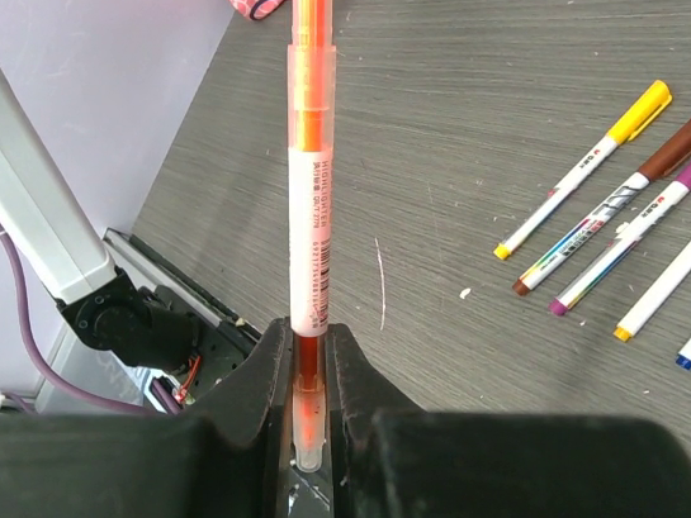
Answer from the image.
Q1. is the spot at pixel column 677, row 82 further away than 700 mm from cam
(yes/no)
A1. No

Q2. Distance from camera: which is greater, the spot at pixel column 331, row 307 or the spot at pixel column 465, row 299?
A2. The spot at pixel column 331, row 307 is deeper.

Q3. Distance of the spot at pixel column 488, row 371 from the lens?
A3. 330 mm, roughly.

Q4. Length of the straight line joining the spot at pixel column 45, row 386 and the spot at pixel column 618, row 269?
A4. Straight line: 759 mm.

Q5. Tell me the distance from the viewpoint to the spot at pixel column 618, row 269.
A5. Estimated at 303 mm.

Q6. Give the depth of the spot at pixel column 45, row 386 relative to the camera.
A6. Roughly 712 mm.

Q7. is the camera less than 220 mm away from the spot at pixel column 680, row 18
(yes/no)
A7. No

